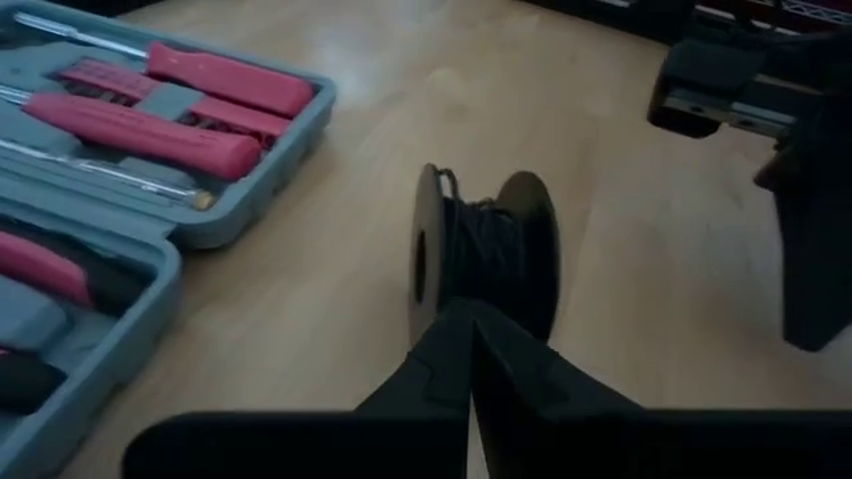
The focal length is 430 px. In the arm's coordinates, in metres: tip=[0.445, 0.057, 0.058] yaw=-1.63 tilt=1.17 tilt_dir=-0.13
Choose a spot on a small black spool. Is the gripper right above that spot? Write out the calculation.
Small black spool: pixel (481, 254)
Going straight down, the gripper lands at: (431, 412)
Offset right in the image: about 0.003 m
Offset up in the image: about 0.018 m
Image right, in the arm's axes = (cos(yaw), sin(yaw)) = (cos(-1.63), sin(-1.63)) = (-0.059, -0.998)
Image up, in the arm's axes = (-sin(yaw), cos(yaw)) = (0.998, -0.059)
Move = offset right * image right + offset up * image up = 0.003 * (-0.059, -0.998) + 0.018 * (0.998, -0.059) = (0.018, -0.004) m
Target = tip + move = (0.445, 0.057) + (0.018, -0.004) = (0.463, 0.053) m
Length of the move = sqrt(0.018^2 + (-0.004)^2) = 0.018 m
Lined up (within 0.02 m)? 0.018 < 0.02, so yes
